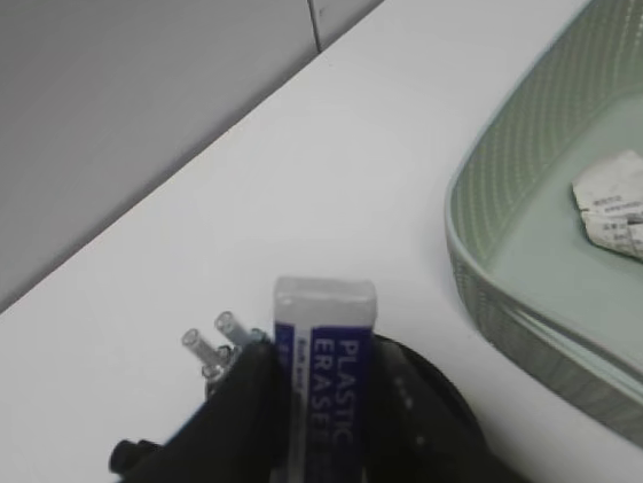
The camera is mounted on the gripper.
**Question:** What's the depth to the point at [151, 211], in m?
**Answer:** 0.326

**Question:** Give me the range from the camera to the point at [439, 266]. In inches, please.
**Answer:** 11.2

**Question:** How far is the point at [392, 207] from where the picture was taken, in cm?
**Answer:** 30.4

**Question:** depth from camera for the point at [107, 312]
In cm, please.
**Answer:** 29.9

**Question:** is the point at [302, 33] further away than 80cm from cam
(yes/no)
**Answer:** No.

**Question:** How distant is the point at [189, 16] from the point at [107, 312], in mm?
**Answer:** 164

